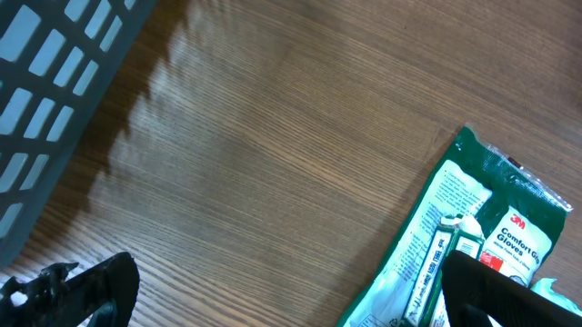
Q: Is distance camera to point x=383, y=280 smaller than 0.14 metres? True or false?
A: False
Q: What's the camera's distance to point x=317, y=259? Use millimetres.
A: 266
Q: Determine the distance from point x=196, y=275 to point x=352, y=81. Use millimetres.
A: 227
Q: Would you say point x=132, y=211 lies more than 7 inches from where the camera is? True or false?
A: True
